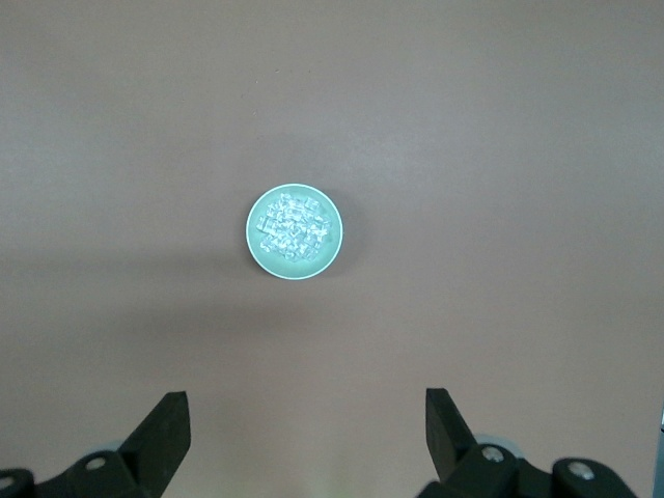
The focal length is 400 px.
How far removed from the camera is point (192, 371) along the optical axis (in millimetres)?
633

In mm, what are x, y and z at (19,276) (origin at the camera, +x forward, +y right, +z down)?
(596, -473, 39)

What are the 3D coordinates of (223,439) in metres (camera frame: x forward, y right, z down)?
(0.651, -0.181, 0.308)

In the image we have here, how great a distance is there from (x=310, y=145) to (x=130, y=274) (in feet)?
1.100

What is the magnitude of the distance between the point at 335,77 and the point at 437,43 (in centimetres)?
15.9

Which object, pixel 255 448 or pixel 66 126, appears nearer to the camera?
pixel 66 126

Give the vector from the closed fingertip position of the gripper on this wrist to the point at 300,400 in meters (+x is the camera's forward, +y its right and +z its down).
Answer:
(0.487, -0.044, 0.184)

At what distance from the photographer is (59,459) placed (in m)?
0.638

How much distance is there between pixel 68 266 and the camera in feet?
1.964

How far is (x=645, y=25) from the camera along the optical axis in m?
0.602

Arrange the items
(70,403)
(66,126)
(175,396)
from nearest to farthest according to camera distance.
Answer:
(175,396) → (66,126) → (70,403)

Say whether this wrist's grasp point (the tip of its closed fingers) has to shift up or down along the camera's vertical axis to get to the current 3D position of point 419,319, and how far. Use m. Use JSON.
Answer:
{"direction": "down", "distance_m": 0.050}

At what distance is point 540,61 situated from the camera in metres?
0.601

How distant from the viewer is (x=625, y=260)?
0.652 meters

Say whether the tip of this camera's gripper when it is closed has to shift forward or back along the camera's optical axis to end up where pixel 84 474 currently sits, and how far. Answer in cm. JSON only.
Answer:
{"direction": "back", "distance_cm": 6.5}

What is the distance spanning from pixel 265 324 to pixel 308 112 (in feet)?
1.079

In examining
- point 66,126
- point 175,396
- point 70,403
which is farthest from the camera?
point 70,403

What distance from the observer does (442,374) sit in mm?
659

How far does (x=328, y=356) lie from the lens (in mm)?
643

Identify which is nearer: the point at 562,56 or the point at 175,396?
the point at 175,396

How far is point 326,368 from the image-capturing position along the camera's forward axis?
0.646 meters

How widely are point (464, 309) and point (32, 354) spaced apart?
67.8 cm

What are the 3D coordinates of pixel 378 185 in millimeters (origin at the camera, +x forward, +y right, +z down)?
(611, 67, -100)

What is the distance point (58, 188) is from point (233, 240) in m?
0.264

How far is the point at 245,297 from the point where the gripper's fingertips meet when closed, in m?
0.476

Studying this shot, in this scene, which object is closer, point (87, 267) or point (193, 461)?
point (87, 267)

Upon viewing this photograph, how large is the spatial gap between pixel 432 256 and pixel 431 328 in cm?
11.7
